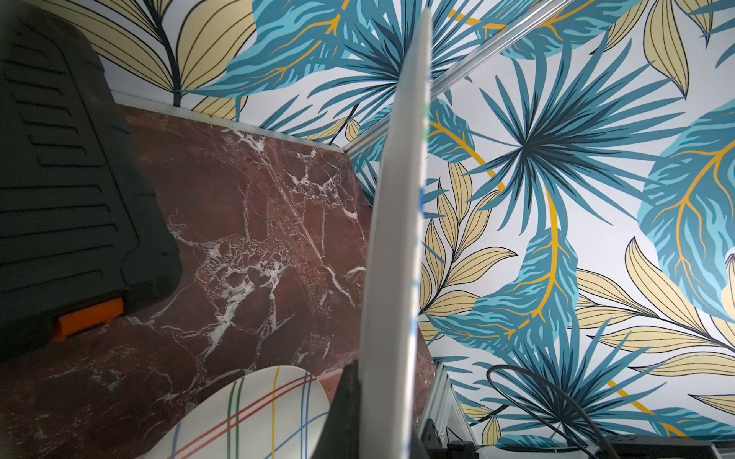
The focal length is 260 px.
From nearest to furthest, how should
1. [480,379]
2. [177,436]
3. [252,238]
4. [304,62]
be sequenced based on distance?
[177,436], [252,238], [304,62], [480,379]

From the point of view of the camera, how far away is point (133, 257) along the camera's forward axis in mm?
223

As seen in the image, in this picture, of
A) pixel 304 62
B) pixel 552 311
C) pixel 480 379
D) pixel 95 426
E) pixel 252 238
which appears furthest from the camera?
pixel 480 379

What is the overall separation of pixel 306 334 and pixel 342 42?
0.490m

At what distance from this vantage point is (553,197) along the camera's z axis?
0.651m

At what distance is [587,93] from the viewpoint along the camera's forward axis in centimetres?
59.5

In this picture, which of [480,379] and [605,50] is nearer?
[605,50]

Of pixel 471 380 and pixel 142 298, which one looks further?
pixel 471 380

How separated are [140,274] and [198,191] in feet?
0.615

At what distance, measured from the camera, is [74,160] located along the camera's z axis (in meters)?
0.215

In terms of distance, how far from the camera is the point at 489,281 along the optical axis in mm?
747

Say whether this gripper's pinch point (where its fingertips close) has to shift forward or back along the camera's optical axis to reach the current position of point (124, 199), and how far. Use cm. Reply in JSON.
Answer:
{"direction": "forward", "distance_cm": 13.8}

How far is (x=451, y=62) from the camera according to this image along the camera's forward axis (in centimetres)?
69.1

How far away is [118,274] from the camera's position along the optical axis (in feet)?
0.690

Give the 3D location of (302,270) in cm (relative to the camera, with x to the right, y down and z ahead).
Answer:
(-12.2, 7.4, 49.0)

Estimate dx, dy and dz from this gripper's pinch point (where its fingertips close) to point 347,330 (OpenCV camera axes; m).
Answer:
(-0.041, 0.146, 0.433)

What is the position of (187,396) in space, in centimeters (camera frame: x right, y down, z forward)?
(-19.6, 17.3, 28.1)

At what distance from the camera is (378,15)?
44.8 cm

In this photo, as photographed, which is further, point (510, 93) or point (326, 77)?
point (510, 93)

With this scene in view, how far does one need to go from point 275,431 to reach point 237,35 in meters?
0.475

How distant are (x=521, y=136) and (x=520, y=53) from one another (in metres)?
0.190

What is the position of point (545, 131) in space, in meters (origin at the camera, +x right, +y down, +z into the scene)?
(0.446, -0.226, 0.641)

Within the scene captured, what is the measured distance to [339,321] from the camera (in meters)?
0.520

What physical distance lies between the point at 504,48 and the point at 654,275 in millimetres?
614

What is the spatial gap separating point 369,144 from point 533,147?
46.7cm

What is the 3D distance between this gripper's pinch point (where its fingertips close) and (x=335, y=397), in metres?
0.023

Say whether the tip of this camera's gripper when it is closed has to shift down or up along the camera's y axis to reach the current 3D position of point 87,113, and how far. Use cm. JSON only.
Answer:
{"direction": "up", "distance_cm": 14.9}
